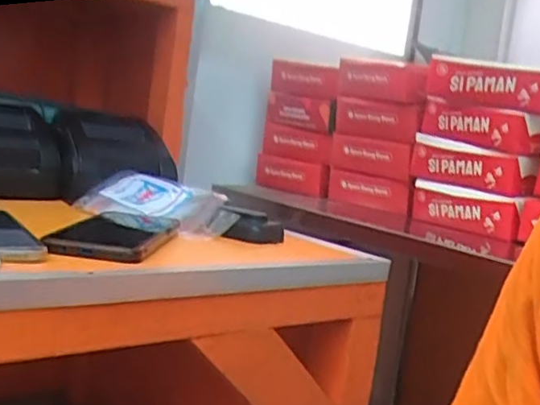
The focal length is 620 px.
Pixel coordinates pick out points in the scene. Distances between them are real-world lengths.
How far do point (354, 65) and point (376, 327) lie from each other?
66.6 cm

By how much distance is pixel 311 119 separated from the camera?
1.330m

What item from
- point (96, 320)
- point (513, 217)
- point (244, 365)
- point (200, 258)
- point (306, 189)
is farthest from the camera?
point (306, 189)

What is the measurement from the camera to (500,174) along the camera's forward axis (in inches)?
36.90

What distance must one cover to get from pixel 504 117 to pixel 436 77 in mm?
124

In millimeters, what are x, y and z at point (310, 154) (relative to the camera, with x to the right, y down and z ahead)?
(84, -101, 1283)

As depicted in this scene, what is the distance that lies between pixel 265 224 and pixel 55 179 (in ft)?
0.984

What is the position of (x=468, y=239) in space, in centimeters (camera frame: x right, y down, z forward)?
(31.0, 5.8, 95.5)

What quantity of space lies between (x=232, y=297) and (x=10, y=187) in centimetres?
42.6

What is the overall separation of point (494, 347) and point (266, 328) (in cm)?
22.0

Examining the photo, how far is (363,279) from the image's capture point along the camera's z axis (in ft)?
1.867

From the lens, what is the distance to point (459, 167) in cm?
99.3

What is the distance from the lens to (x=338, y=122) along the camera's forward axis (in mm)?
1168

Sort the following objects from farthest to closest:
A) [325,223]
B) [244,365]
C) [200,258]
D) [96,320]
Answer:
[325,223]
[200,258]
[244,365]
[96,320]

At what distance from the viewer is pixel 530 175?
36.54 inches

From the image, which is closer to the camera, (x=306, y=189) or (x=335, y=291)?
(x=335, y=291)

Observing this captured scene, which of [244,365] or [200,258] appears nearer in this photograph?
[244,365]

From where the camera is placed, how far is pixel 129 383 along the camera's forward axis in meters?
0.791

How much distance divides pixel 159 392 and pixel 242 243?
315mm

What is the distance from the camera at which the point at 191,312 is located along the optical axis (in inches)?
18.00

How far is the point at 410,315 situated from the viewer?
1.584 metres

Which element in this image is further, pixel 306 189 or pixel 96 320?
pixel 306 189

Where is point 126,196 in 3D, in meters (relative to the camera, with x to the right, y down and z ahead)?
(-0.154, -0.006, 0.669)
